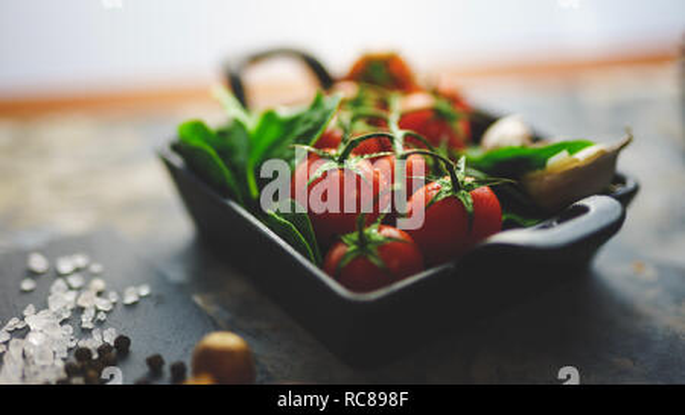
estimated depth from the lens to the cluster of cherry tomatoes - 31.6 cm
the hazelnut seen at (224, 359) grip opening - 1.6 cm
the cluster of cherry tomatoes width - 7.2 cm
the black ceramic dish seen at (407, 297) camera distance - 27.5 cm
